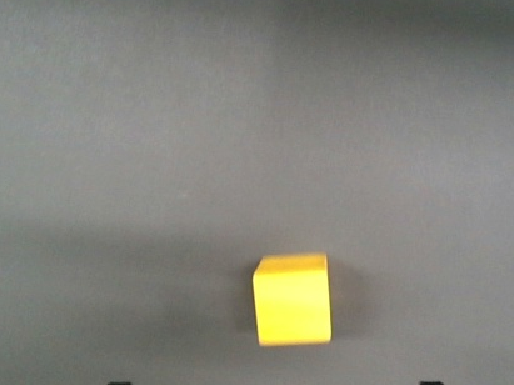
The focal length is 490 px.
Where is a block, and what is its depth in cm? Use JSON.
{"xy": [290, 283], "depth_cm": 32.4}
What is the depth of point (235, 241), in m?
0.374
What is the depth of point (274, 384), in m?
0.390
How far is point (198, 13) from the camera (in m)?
0.350
